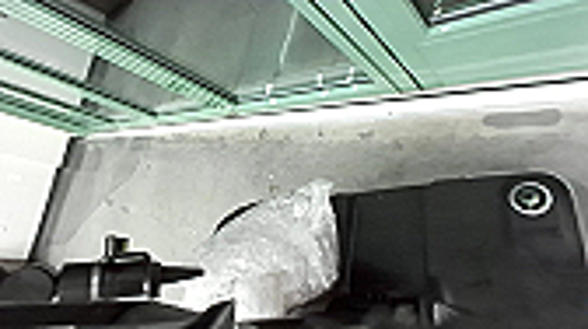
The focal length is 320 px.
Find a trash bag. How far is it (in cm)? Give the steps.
Position in the image: (267, 257)
Edges: (239, 214), (292, 305)
Span in the image = √((292 − 239)² + (305 − 214)²) = 105 px
True span ≈ 18.3 cm
Distance from the camera = focal length × true span ÷ span in the image = 320 × 18.3 ÷ 105 = 55.8 cm
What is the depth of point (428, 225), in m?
0.62
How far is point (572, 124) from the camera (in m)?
0.73
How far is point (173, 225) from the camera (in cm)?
170.3
